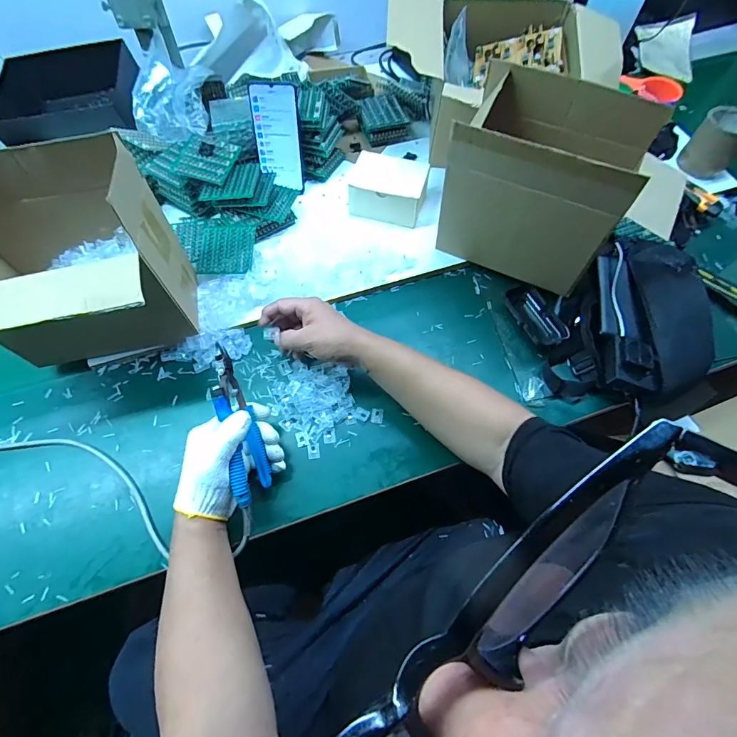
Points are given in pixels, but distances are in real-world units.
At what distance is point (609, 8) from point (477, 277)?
59.2 centimetres

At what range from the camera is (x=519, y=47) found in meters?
0.662

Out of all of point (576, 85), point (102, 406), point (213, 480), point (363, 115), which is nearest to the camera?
point (213, 480)

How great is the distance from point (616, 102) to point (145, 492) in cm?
75.4

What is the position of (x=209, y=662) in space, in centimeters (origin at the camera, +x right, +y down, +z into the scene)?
(-14.7, 27.1, 36.8)

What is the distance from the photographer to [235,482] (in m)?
0.440

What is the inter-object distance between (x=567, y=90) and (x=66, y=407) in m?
0.779

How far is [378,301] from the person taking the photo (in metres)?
0.643

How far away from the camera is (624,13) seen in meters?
0.733

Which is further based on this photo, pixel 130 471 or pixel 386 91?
pixel 386 91

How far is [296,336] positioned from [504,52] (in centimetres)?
60.9

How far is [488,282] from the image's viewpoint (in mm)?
655

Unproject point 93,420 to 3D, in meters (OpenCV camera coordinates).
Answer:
(-0.376, 0.072, 0.548)

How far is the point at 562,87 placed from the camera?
50.0 cm

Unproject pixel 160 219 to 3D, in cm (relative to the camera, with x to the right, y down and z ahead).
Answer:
(-27.2, -19.4, 52.3)

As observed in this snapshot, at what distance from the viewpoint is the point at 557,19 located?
648 mm

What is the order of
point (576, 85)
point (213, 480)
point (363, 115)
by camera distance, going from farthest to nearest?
point (363, 115) → point (576, 85) → point (213, 480)

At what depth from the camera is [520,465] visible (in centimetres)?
43.9

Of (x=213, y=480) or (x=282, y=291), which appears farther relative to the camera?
(x=282, y=291)

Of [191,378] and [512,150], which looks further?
[191,378]

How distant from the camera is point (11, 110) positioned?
0.749 meters

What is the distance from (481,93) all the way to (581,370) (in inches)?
16.34

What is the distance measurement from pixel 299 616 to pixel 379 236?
2.016 feet
